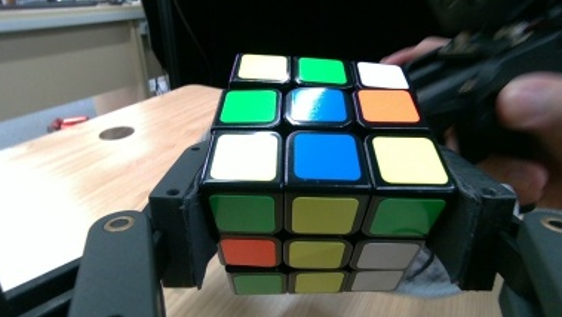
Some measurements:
The distance between the lens and the spot at pixel <98, 2> is 167.1 cm.
The vector from the spot at pixel <455, 299> to the spot at pixel <98, 2> has a length of 202.4 cm.
The depth of the spot at pixel <455, 299> exceeds that of the scrambled puzzle cube at <324, 181> by 15.4 cm.
Relative to the camera, the spot at pixel <368, 67> sits at a depth of 11.6 cm.
For the spot at pixel <134, 228> versus the spot at pixel <490, 139>, closer to the camera is the spot at pixel <134, 228>.
The spot at pixel <260, 160> has a depth from the camera of 8.1 cm.
